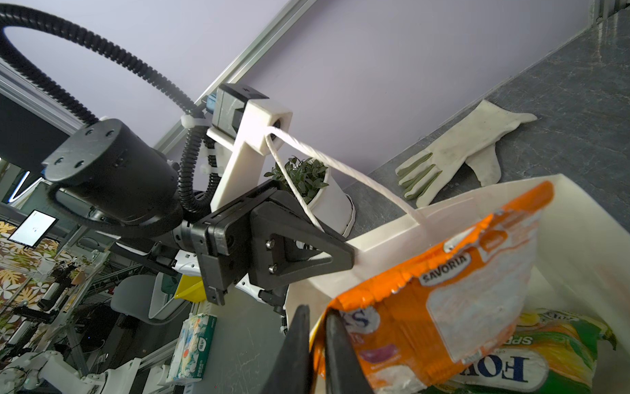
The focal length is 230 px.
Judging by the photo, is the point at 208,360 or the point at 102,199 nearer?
the point at 102,199

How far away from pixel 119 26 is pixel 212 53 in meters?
0.16

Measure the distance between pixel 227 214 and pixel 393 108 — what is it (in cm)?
51.4

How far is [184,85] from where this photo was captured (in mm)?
488

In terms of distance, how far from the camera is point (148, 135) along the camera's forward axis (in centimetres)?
55.5

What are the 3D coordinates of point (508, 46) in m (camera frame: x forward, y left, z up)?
(0.487, -0.424, 0.308)

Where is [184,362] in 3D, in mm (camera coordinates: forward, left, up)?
(596, 328, -388)

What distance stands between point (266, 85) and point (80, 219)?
16.24 inches

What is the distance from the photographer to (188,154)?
16.3 cm

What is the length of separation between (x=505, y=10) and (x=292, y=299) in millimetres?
646

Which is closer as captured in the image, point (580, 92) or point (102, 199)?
point (102, 199)

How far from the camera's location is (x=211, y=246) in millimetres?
159

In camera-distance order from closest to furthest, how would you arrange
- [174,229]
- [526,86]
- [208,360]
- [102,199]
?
[102,199] → [174,229] → [526,86] → [208,360]

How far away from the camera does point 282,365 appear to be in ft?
0.21

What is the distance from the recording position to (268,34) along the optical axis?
427 millimetres

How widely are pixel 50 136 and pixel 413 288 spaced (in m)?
0.90

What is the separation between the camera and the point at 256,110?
143 mm

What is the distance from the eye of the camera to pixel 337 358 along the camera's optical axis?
67 mm

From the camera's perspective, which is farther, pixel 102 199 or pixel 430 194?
pixel 430 194

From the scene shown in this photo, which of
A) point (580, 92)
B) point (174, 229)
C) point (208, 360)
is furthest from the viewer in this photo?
point (208, 360)

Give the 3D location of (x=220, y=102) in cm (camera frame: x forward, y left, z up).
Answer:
(14.9, 6.2, 5.9)

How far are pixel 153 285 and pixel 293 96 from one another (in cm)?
139.5

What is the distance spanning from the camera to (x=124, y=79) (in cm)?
47.5
